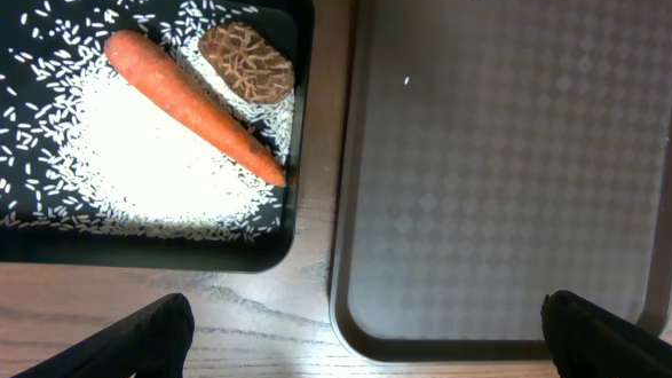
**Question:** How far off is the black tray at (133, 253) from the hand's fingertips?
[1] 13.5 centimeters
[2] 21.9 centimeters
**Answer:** [2] 21.9 centimeters

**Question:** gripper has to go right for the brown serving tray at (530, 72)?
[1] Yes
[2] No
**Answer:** [1] Yes

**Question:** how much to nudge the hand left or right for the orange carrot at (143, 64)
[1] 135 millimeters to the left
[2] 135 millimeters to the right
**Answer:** [1] 135 millimeters to the left

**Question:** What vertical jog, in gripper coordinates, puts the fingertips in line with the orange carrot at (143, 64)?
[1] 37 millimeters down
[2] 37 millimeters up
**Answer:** [2] 37 millimeters up

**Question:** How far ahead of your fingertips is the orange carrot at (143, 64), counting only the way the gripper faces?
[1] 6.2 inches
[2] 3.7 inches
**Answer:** [1] 6.2 inches

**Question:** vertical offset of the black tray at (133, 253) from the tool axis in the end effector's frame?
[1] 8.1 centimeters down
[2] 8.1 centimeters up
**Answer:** [1] 8.1 centimeters down

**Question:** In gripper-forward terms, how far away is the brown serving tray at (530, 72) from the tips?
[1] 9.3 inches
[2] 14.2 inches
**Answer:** [1] 9.3 inches

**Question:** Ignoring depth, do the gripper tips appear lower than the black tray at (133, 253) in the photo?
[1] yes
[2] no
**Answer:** [1] yes

